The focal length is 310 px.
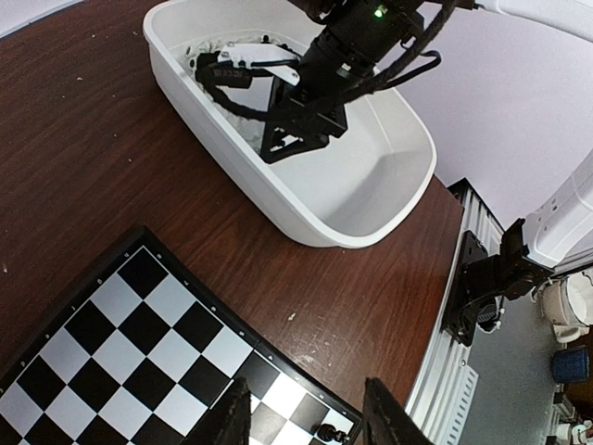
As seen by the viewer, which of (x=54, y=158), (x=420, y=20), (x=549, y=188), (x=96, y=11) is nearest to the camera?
(x=420, y=20)

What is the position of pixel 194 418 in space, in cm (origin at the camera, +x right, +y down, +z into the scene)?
(-8.7, 14.7, 20.4)

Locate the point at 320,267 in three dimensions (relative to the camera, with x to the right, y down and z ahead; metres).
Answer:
(0.016, 0.039, 0.331)

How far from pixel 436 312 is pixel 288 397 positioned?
25.0cm

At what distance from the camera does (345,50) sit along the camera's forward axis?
224 millimetres

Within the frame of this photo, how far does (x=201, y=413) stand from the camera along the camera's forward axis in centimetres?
20.9

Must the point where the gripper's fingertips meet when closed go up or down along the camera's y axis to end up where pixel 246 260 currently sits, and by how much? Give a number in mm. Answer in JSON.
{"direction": "up", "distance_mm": 25}

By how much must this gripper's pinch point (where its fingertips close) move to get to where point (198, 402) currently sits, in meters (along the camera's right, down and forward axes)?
(-0.085, 0.082, 0.118)

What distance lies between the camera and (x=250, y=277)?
0.951 feet

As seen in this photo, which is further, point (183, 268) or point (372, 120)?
point (372, 120)

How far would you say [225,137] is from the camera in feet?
0.79

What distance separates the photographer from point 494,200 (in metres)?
0.56

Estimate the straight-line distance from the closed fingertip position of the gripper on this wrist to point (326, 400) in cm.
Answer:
20.0

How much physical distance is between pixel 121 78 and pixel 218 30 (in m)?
0.15

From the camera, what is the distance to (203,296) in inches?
9.72

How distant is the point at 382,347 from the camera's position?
33.3 centimetres

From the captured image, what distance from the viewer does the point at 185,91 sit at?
0.24 meters

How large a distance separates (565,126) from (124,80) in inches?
25.92

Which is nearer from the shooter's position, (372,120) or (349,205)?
(349,205)

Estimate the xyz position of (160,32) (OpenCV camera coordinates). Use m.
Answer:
(-0.164, -0.226, 0.281)

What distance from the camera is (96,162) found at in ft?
0.82

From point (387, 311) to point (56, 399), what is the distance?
34.7 cm

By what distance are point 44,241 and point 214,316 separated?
0.17 metres

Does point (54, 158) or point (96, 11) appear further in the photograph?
point (96, 11)

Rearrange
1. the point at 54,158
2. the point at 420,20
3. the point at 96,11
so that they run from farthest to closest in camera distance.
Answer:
the point at 96,11 > the point at 54,158 > the point at 420,20

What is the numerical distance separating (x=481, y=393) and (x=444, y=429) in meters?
0.10

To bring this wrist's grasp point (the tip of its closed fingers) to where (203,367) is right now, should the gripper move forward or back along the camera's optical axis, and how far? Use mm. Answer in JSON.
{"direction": "forward", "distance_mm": 131}
